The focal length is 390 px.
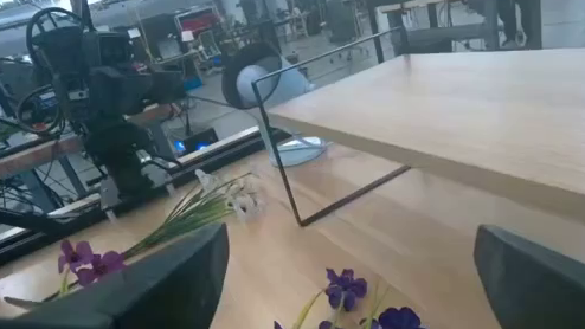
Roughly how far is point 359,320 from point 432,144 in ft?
0.543

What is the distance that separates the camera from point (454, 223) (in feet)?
1.252

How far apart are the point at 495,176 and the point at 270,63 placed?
0.476 meters

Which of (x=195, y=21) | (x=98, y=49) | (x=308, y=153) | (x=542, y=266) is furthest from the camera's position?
(x=195, y=21)

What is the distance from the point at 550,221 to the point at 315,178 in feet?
1.065

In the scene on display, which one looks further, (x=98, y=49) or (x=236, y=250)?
(x=98, y=49)

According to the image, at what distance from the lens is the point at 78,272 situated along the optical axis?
339 mm

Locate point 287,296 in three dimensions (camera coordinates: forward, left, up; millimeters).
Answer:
(353, 5, -124)

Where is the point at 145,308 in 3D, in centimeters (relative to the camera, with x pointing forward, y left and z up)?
(6.7, 2.6, -2.5)

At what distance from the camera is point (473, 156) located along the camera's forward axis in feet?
0.602

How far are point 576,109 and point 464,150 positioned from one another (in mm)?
70

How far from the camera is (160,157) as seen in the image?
0.730 metres

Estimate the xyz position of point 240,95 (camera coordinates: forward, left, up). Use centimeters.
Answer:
(59.4, 7.8, 10.6)

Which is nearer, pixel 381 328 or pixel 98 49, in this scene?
pixel 381 328

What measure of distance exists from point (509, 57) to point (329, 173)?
30.9 centimetres

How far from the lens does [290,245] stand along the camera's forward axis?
0.432 metres

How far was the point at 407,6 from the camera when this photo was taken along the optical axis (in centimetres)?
322.4

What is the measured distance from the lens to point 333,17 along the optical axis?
406.7cm

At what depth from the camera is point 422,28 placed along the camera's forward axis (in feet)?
10.745

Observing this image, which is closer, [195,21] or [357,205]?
[357,205]

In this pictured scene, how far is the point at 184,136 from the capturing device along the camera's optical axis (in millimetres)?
2588

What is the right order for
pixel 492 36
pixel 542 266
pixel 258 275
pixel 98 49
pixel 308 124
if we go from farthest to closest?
1. pixel 492 36
2. pixel 98 49
3. pixel 258 275
4. pixel 308 124
5. pixel 542 266

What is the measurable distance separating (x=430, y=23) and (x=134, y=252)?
3.256 metres
